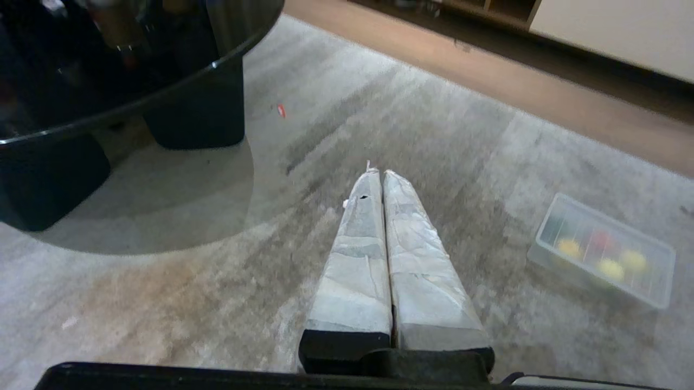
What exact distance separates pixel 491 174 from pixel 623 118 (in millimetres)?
619

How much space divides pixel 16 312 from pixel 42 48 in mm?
525

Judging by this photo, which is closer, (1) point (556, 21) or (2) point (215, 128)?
(2) point (215, 128)

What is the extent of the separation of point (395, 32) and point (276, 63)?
55.7cm

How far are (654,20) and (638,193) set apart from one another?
1.944 feet

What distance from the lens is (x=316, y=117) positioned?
111.1 cm

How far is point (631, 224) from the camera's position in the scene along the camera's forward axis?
2.978 ft

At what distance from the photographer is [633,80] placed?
52.78 inches

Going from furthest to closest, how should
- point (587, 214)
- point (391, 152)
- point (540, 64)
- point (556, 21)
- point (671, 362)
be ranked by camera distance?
point (540, 64), point (556, 21), point (391, 152), point (587, 214), point (671, 362)

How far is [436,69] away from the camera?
1.339 metres

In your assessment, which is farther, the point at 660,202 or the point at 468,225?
the point at 660,202

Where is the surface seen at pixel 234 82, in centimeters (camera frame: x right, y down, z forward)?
(-27.7, -28.9, 85.3)

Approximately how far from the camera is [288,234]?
840 mm

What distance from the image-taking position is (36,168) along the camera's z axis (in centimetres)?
72.3

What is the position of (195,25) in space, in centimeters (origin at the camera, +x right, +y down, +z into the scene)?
(-26.6, -30.6, 60.8)

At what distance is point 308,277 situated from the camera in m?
0.774

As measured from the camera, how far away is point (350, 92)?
120.7 centimetres

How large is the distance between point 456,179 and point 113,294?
0.873m

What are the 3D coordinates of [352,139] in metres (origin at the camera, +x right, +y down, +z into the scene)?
(0.015, -0.184, 1.057)

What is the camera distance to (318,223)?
86.3 cm

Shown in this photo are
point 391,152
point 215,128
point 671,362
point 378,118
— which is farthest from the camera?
point 378,118

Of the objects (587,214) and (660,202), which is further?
(660,202)

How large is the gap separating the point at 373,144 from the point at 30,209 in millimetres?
840
